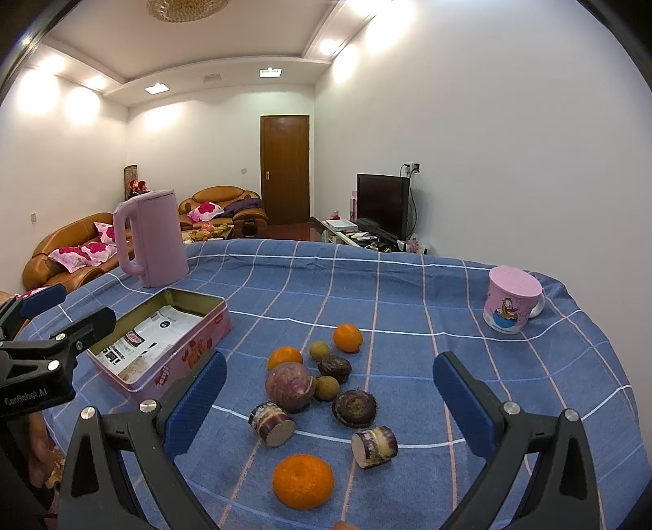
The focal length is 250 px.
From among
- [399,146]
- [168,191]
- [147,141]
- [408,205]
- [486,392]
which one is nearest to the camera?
[486,392]

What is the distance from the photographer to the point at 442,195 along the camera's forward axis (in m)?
1.386

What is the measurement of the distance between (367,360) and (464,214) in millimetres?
1266

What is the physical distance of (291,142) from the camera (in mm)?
4011

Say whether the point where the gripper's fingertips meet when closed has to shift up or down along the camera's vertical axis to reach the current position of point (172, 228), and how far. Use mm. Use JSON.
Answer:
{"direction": "up", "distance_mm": 158}

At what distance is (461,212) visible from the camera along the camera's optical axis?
1260mm

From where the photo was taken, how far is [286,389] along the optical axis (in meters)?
0.216

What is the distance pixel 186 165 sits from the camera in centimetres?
352.5

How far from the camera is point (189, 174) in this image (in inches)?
142.14

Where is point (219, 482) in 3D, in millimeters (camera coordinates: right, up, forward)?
(-93, -171, 145)

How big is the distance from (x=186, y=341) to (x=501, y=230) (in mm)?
1292

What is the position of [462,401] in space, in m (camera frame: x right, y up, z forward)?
(0.049, -0.045, 0.075)

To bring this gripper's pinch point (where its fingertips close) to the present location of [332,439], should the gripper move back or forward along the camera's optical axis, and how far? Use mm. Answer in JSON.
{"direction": "forward", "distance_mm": 72}

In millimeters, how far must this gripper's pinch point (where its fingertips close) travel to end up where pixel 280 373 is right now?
119

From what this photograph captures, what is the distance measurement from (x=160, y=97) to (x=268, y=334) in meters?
5.130

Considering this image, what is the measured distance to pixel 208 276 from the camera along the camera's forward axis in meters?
0.536

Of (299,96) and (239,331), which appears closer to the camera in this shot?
(239,331)

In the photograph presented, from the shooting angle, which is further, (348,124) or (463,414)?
(348,124)

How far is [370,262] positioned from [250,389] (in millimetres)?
330

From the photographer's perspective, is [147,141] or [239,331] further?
[147,141]

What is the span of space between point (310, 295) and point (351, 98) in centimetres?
287.8

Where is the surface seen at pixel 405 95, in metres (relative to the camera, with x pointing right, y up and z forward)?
(0.587, 1.418, 1.466)

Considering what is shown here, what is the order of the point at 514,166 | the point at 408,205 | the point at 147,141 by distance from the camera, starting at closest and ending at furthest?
the point at 514,166
the point at 408,205
the point at 147,141

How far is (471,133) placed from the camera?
1.024m

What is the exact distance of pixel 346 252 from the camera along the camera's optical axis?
1.677 ft

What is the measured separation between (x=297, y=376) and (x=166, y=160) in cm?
477.0

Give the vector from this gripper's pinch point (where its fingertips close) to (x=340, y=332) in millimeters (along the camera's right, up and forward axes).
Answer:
(15, -30, 191)
